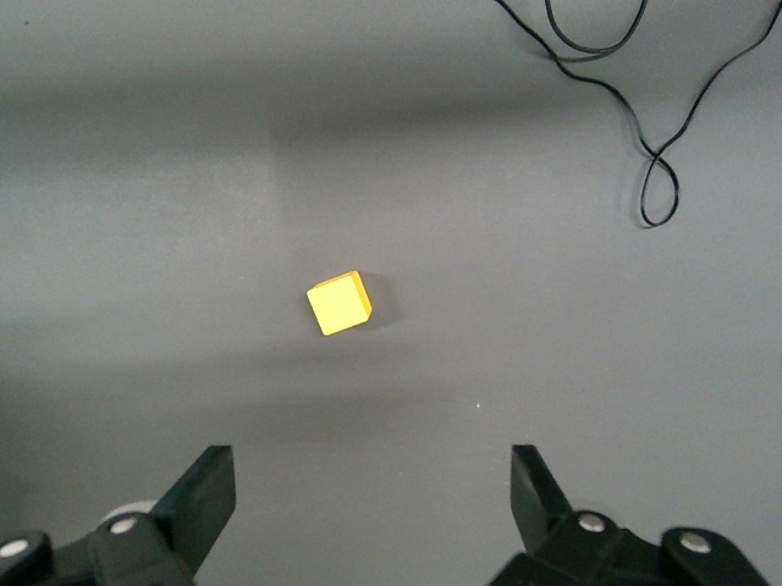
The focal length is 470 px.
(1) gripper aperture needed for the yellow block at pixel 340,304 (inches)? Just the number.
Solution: 2.2
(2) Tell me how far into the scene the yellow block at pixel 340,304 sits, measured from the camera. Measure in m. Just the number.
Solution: 0.489
